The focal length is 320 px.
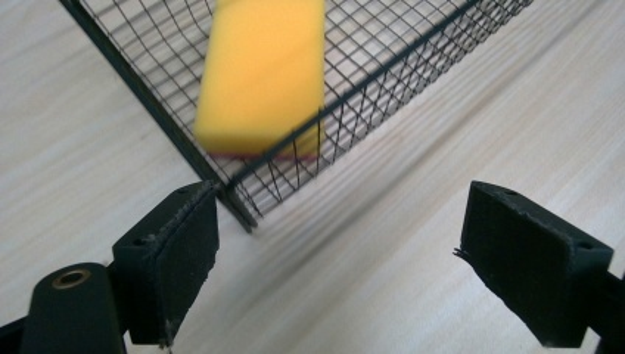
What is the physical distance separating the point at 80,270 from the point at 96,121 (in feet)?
0.597

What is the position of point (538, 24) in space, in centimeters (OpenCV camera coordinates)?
(16.8, -11.4, 23.5)

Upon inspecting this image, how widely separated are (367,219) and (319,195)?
0.105 feet

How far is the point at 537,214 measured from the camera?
74 mm

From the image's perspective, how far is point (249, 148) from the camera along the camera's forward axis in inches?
6.88

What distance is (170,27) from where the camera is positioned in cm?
23.1

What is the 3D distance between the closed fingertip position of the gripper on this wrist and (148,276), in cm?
6.7

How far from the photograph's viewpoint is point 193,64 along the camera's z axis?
0.222m

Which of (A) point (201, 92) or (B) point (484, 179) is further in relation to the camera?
(B) point (484, 179)

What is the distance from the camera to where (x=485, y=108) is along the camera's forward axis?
0.213 metres

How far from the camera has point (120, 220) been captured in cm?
18.7

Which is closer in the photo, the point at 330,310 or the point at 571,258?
the point at 571,258

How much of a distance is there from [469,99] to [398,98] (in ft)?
0.157

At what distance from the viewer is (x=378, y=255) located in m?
0.182

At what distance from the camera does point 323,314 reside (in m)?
0.172

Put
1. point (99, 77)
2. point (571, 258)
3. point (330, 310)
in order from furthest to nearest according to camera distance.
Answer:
point (99, 77)
point (330, 310)
point (571, 258)

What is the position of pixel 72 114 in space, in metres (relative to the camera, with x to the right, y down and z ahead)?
(-0.158, -0.042, 0.210)

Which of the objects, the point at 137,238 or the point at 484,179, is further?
the point at 484,179

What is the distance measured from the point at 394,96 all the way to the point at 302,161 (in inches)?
3.05

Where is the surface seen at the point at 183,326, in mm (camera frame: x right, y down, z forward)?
(-69, 80, 170)

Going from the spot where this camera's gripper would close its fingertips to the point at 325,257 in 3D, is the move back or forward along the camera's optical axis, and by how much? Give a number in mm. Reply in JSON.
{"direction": "forward", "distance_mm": 68}

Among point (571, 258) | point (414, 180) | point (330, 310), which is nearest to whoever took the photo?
point (571, 258)

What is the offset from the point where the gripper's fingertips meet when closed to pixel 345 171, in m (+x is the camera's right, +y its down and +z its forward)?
(0.011, -0.011, 0.084)

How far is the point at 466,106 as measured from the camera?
0.698 ft

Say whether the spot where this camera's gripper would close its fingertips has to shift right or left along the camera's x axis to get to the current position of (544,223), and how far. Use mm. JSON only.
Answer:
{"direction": "right", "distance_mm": 41}

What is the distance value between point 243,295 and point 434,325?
0.104m

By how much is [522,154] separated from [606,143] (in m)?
0.057
